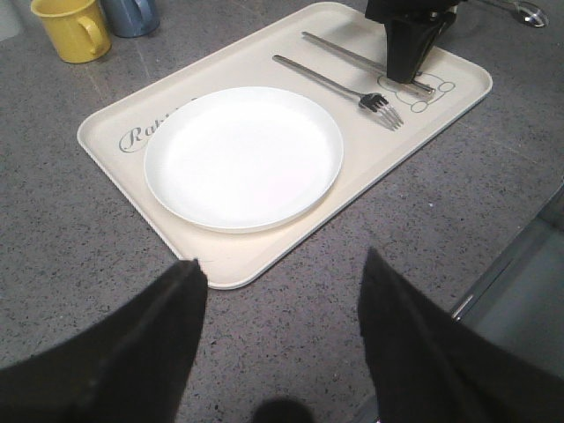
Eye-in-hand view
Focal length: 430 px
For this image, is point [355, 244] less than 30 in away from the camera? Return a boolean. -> true
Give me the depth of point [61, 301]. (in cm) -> 33.6 cm
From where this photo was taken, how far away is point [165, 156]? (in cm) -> 41.5 cm
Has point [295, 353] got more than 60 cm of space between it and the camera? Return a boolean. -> false
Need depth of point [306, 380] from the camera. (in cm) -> 28.7 cm
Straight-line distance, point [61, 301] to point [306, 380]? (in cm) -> 19.6 cm
